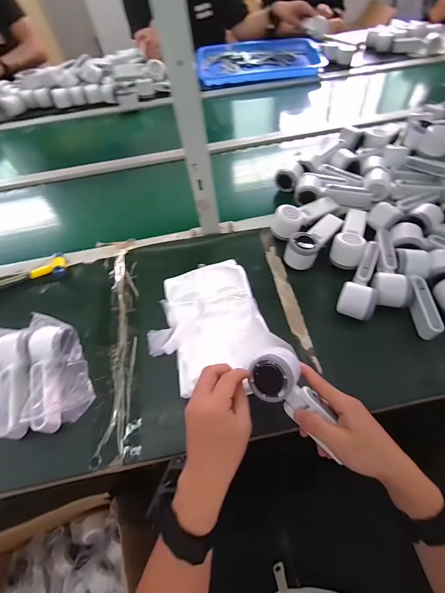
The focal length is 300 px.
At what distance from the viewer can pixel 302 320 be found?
54.0cm

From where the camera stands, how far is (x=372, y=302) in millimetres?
494

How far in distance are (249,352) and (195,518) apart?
0.189m

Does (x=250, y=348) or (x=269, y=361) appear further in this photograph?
(x=250, y=348)

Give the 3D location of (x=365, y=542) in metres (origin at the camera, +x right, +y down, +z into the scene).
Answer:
(0.226, 0.386, 0.489)

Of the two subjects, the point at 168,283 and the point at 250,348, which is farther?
the point at 168,283

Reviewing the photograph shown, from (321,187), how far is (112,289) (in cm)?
51.2

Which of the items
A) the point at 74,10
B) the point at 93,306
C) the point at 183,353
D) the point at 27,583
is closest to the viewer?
the point at 183,353

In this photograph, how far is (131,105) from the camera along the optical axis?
1.042 metres

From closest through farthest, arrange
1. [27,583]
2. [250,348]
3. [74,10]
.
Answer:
[250,348] < [27,583] < [74,10]

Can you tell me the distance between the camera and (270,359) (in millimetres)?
379

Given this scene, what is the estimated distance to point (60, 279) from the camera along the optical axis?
65.1cm

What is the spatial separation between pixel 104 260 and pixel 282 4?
4.126 ft

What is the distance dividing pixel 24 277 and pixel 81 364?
26.2cm

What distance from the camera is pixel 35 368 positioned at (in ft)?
1.637

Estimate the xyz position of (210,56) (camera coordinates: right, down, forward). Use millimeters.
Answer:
(-49, -985, 1194)

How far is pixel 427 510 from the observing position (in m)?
0.315

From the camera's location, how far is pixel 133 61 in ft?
3.453

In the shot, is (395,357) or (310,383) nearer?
(310,383)

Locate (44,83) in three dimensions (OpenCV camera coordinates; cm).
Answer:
(-63.4, -76.4, 107.3)

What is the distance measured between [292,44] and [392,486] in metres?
1.525

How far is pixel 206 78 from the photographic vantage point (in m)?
1.075

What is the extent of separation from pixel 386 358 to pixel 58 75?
136.0cm
